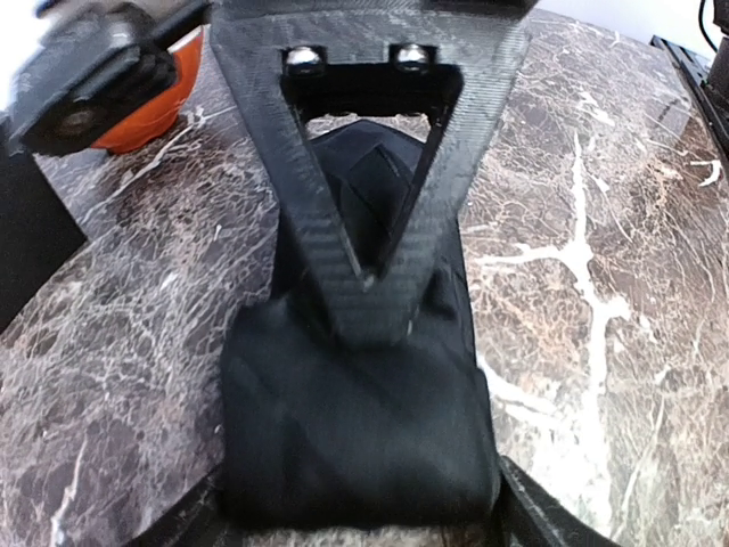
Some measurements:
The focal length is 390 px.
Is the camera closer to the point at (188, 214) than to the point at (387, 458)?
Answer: No.
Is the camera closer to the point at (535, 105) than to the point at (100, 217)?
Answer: No.
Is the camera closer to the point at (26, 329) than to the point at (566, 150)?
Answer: Yes.
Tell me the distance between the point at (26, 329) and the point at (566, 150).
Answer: About 0.284 m apart.
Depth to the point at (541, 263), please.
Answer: Somewhere near 0.140 m.
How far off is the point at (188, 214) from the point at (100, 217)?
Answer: ~0.056 m
